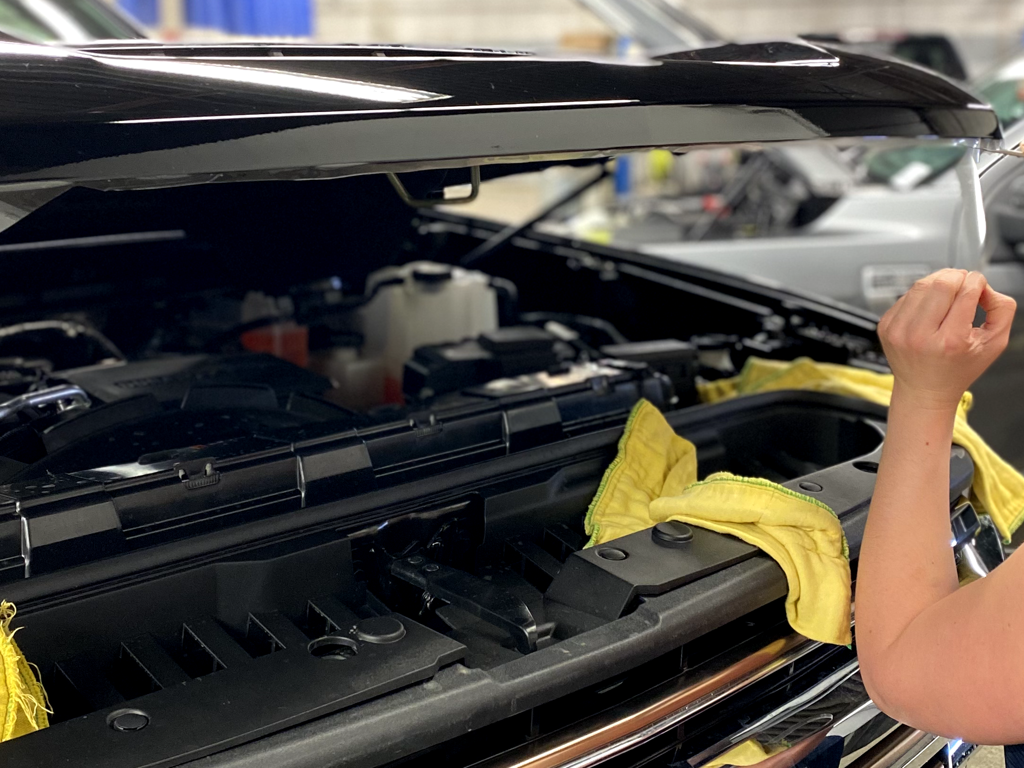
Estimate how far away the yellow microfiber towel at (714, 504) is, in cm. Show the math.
Endpoints: (601, 478), (850, 582)
Actual size ≈ 26.5 cm
Size in pixels = sqrt((850 - 601)^2 + (582 - 478)^2) = 270 px
Focal length ≈ 1110 px
Distance from the camera = focal length * actual size / size in pixels = 1110 * 26.5 / 270 = 108.9 cm
